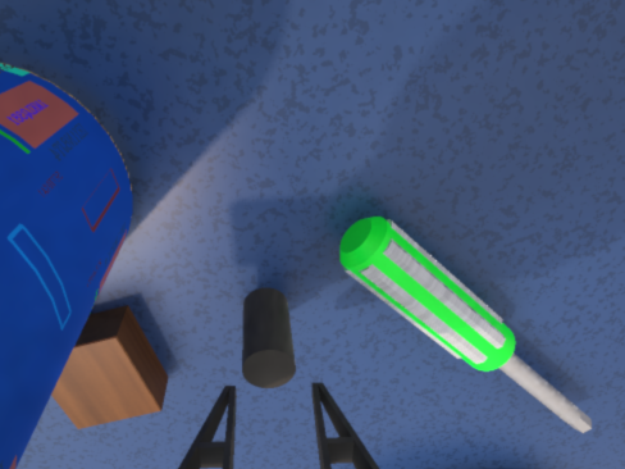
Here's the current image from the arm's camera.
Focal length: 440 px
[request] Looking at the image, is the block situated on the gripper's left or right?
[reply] Measured against the claw, the block lies left.
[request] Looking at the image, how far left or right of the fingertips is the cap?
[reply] The off-center distance of the cap from the gripper centerline is 0.2 centimetres to the left.
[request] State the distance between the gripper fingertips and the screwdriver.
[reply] The separation between the fingertips and the screwdriver measures 5.6 centimetres.
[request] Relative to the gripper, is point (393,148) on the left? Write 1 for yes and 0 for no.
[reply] 0
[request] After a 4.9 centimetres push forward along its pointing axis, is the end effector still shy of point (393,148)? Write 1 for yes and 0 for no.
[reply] 0
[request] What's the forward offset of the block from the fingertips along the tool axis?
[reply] The approach-axis offset between the TCP and the block is 1.2 centimetres.
